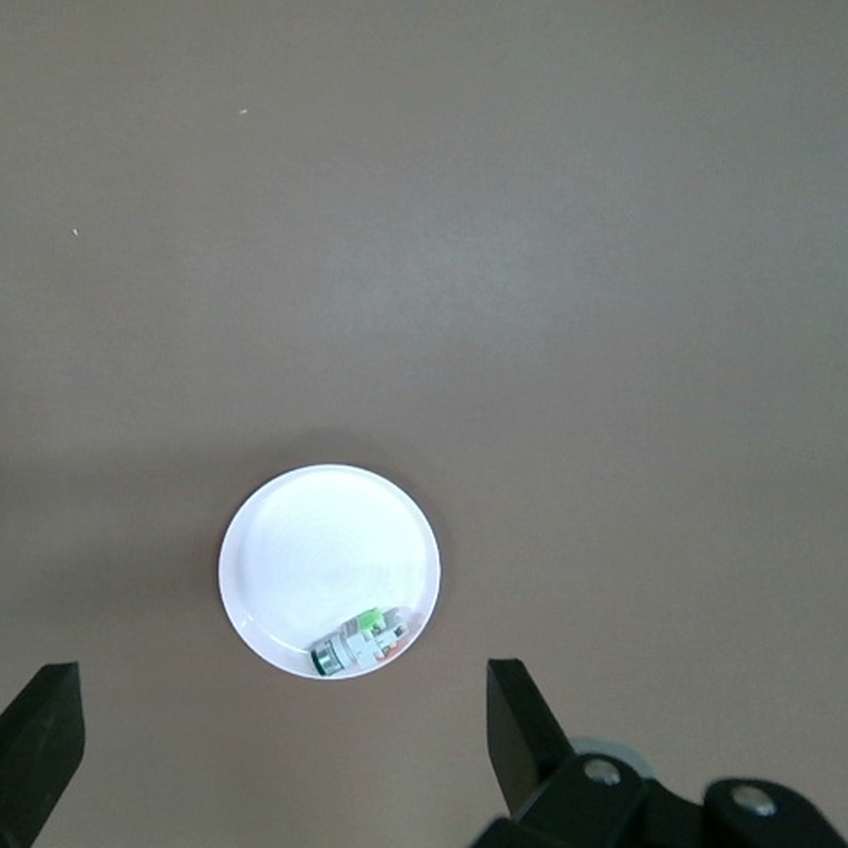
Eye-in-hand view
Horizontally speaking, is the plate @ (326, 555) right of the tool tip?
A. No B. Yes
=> B.
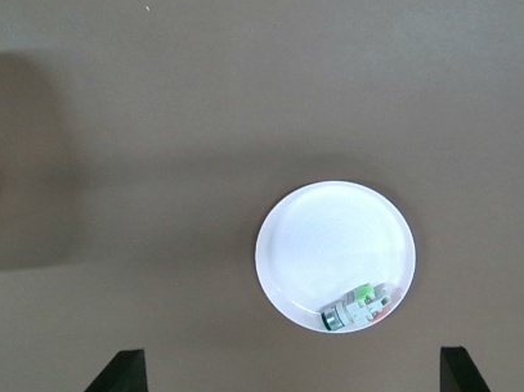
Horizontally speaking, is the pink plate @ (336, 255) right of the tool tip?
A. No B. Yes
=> B.
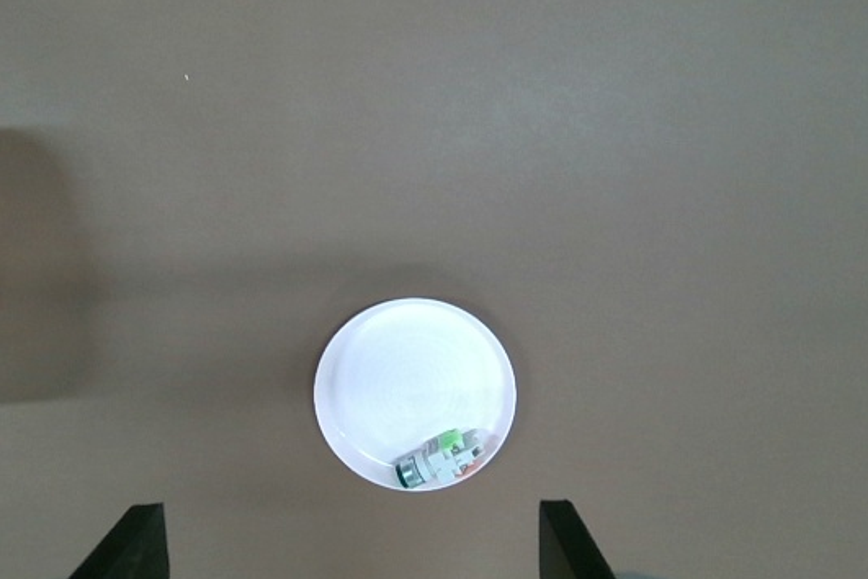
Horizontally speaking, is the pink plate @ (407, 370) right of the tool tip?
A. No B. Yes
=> B.
